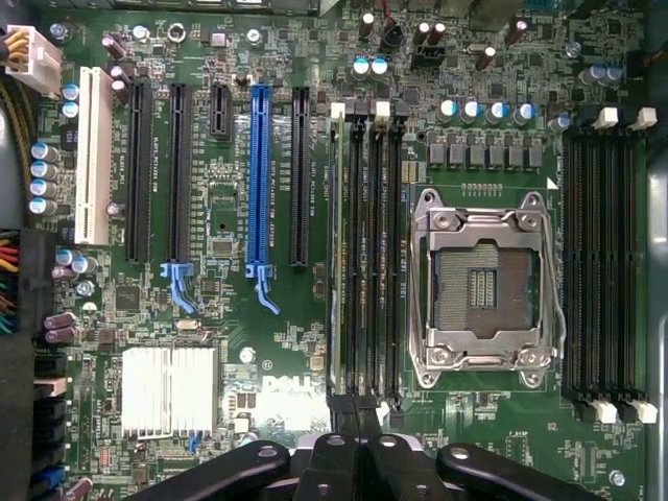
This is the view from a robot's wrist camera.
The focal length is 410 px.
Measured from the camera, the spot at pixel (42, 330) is 20.0 centimetres away.
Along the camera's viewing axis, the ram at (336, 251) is 21.5 centimetres out.
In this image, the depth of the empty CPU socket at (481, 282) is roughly 21.6 centimetres.
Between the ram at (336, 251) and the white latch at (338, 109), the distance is 7.0 centimetres.
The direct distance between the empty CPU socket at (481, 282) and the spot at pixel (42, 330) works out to 22.3 centimetres.
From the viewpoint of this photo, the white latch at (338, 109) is 19.8 centimetres away.
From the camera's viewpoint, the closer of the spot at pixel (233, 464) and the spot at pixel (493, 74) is the spot at pixel (233, 464).
